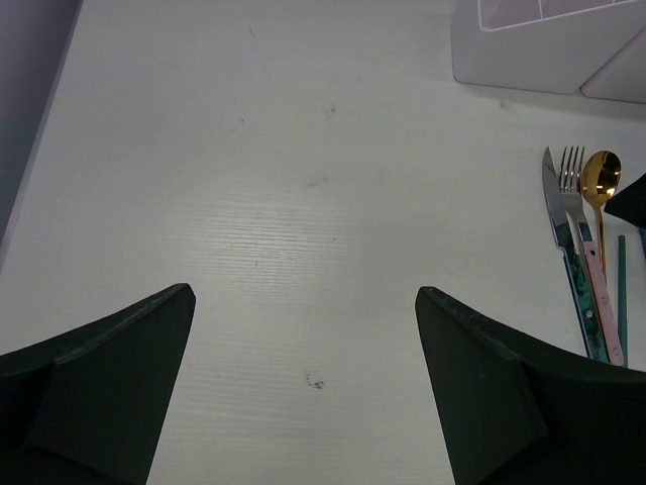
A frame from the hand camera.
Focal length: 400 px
the gold spoon side relative to gripper (left/right): right
the teal chopstick at (622, 317) L/R: right
the fork offset left or right: right by 27 cm
sideways move to the knife: right by 25 cm
